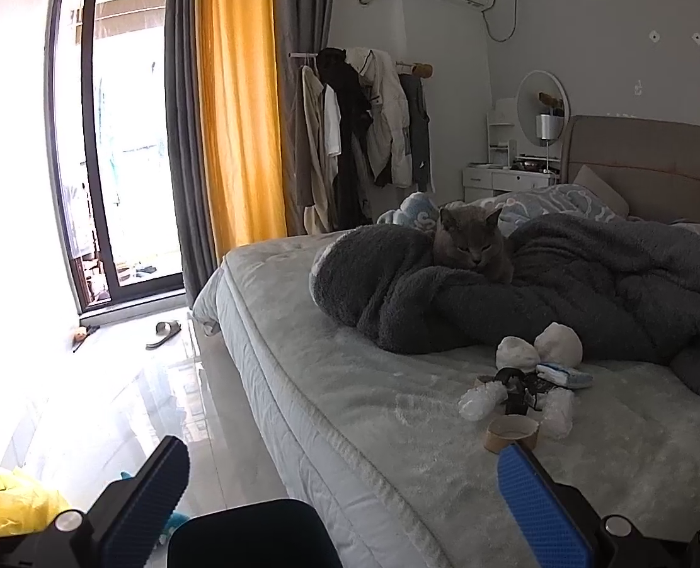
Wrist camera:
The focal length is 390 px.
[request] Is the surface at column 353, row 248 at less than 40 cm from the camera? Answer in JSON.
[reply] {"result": false}
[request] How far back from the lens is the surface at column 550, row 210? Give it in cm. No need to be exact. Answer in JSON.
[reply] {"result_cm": 150}
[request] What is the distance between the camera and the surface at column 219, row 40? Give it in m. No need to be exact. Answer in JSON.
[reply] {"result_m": 1.68}
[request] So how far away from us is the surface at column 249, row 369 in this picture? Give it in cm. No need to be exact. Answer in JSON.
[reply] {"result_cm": 75}
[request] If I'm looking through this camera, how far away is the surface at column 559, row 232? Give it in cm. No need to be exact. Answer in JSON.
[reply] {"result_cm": 68}
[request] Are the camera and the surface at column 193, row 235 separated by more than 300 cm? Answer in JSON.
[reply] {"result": false}
